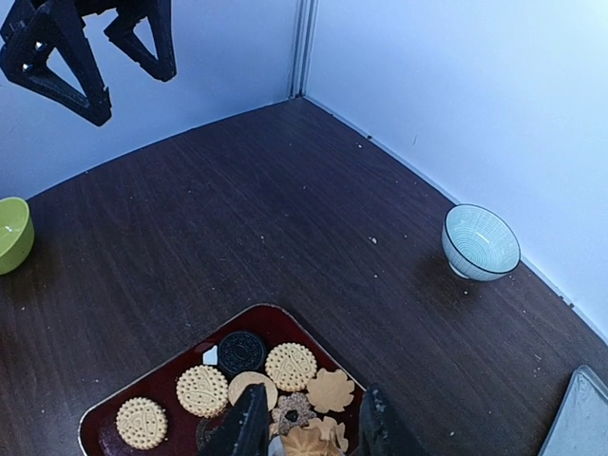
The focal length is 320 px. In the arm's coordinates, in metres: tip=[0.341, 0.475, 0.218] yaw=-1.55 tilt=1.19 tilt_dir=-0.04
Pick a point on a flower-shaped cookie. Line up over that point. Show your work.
Flower-shaped cookie: at (292, 412)
Spot straight below the gripper: (285, 447)
Offset right in the image ≈ 0.006 m
Offset up in the image ≈ 0.032 m
Image right, in the arm's axes = (cos(yaw), sin(yaw)) = (cos(-1.55), sin(-1.55)) = (0.021, -1.000)
Image up, in the arm's axes = (-sin(yaw), cos(yaw)) = (1.000, 0.021)
Move = offset right × image right + offset up × image up = 0.006 × (0.021, -1.000) + 0.032 × (1.000, 0.021) = (0.032, -0.005) m
Goal = tip + move = (0.341, 0.475) + (0.032, -0.005) = (0.373, 0.470) m
Distance to move = √(0.032² + (-0.005)²) = 0.032 m
Lined up already (within 0.02 m)? 0.032 ≥ 0.02, so no
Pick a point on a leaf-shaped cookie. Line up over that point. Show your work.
Leaf-shaped cookie: at (330, 389)
Spot straight below the gripper: (285, 447)
Offset right in the image ≈ 0.039 m
Offset up in the image ≈ 0.052 m
Image right, in the arm's axes = (cos(yaw), sin(yaw)) = (cos(-1.55), sin(-1.55)) = (0.021, -1.000)
Image up, in the arm's axes = (-sin(yaw), cos(yaw)) = (1.000, 0.021)
Move = offset right × image right + offset up × image up = 0.039 × (0.021, -1.000) + 0.052 × (1.000, 0.021) = (0.053, -0.038) m
Goal = tip + move = (0.341, 0.475) + (0.053, -0.038) = (0.394, 0.437) m
Distance to move = √(0.053² + (-0.038)²) = 0.065 m
Lined up already (within 0.02 m)? 0.065 ≥ 0.02, so no
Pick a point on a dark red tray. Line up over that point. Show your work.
Dark red tray: at (267, 320)
Spot straight below the gripper: (285, 447)
Offset right in the image ≈ -0.020 m
Offset up in the image ≈ 0.124 m
Image right, in the arm's axes = (cos(yaw), sin(yaw)) = (cos(-1.55), sin(-1.55)) = (0.021, -1.000)
Image up, in the arm's axes = (-sin(yaw), cos(yaw)) = (1.000, 0.021)
Move = offset right × image right + offset up × image up = -0.020 × (0.021, -1.000) + 0.124 × (1.000, 0.021) = (0.124, 0.023) m
Goal = tip + move = (0.341, 0.475) + (0.124, 0.023) = (0.465, 0.498) m
Distance to move = √(0.124² + 0.023²) = 0.126 m
Lined up already (within 0.02 m)? 0.126 ≥ 0.02, so no
